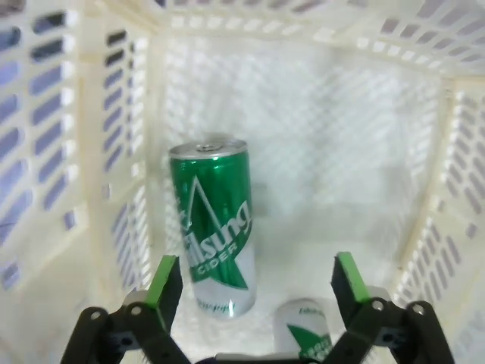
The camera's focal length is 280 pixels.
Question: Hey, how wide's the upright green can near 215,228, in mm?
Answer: 46

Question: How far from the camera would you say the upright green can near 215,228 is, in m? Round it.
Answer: 0.17

